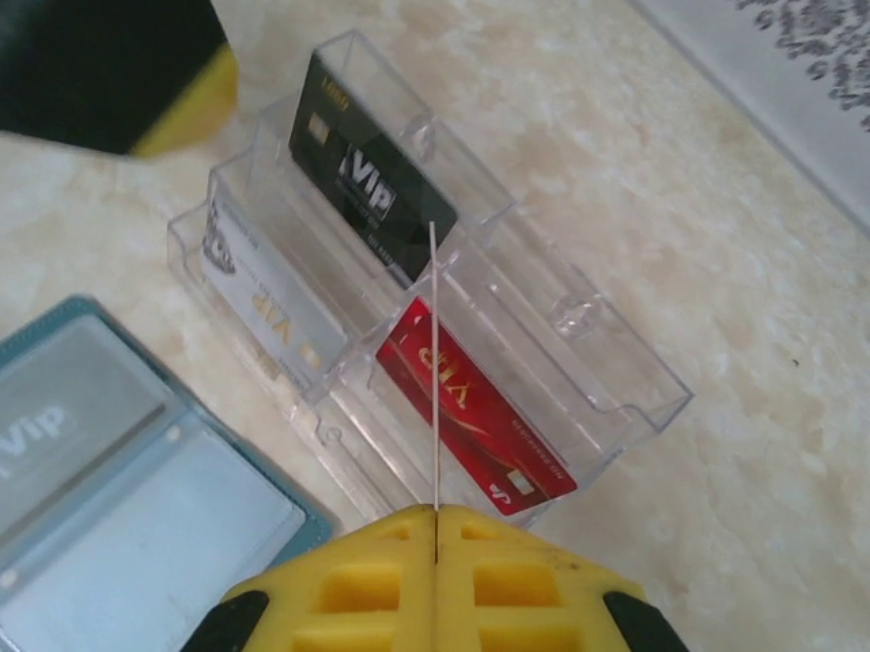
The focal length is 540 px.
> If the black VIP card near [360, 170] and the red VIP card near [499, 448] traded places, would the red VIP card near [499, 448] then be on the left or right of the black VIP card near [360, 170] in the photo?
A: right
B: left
B
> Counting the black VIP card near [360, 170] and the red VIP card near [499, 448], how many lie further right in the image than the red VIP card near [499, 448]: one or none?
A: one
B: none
B
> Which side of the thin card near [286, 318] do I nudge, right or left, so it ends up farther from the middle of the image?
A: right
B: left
A
